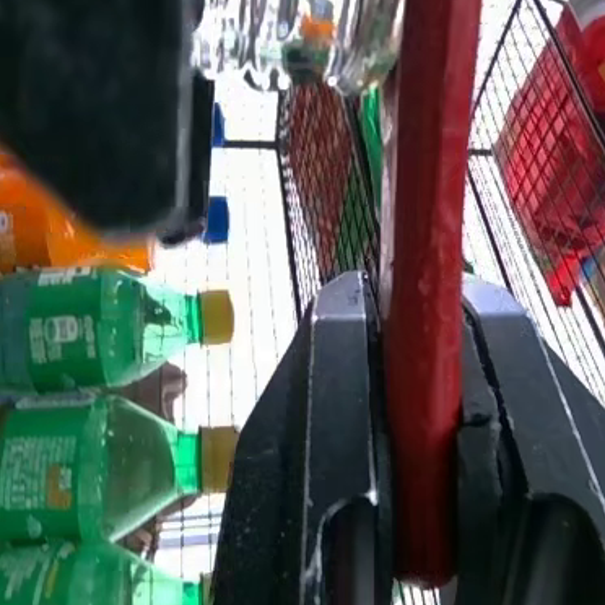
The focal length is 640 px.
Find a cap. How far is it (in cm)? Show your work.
Pixel: (217, 306)
Endpoints: (214, 290), (219, 343)
Apparent span = √((219 − 214)² + (343 − 290)²) = 53 px
True span ≈ 2.8 cm
Distance from the camera = focal length × true span ÷ apparent span = 640 × 2.8 ÷ 53 = 33.8 cm
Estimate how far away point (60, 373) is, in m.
0.305
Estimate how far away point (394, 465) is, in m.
0.063
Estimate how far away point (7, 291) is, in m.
0.312
